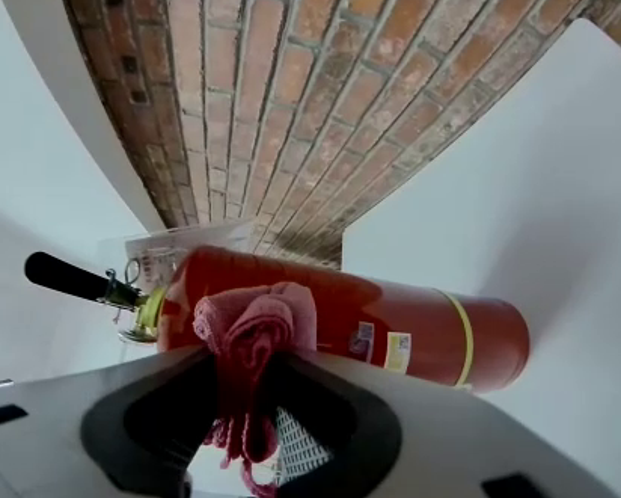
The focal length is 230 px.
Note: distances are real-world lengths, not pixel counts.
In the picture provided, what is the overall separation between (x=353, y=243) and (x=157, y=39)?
71.7 centimetres

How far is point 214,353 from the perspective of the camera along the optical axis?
0.093 m

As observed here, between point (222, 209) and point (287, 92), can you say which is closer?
point (287, 92)

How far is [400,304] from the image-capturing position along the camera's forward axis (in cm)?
19.3

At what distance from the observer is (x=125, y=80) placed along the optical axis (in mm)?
269

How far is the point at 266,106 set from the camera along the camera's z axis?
0.371 metres

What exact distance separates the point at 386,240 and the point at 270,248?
664mm

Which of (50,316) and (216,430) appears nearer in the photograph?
(216,430)

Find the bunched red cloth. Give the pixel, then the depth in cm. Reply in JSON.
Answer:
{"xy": [246, 340], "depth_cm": 9.7}

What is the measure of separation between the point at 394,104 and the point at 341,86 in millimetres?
99

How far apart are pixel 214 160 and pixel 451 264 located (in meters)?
0.564

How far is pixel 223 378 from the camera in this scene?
9.5 cm

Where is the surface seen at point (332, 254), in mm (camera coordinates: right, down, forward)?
(105, 26, 1121)

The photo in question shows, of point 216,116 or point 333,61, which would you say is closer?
point 333,61

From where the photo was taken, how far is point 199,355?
0.285 feet

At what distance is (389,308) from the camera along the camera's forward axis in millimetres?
183

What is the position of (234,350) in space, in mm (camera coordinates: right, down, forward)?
(-32, 47, 95)

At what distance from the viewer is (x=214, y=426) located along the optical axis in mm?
94
